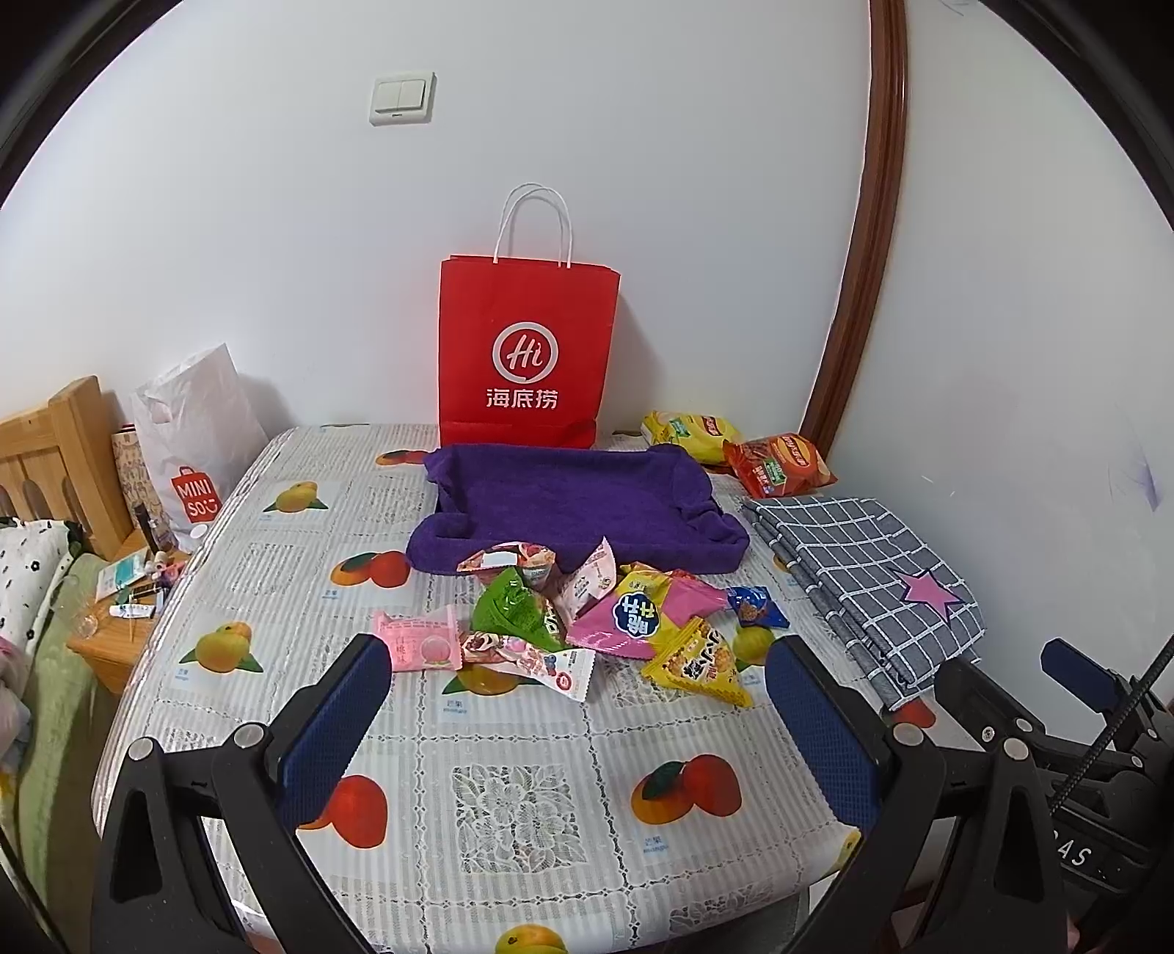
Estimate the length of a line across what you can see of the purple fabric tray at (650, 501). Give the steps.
Physical span ≈ 32.4 cm
Opposite edges: (437, 509), (719, 508)
Span in the image = √((719 − 437)² + (509 − 508)²) = 282 px
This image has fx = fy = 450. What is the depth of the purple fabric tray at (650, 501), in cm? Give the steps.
Distance from the camera = focal length × physical span / span in the image = 450 × 32.4 / 282 = 51.7 cm
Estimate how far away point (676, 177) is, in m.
0.535
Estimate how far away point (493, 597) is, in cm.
35.2
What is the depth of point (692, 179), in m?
0.539
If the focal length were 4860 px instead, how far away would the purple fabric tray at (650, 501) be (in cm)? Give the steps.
Distance from the camera = focal length × physical span / span in the image = 4860 × 32.4 / 282 = 558.4 cm
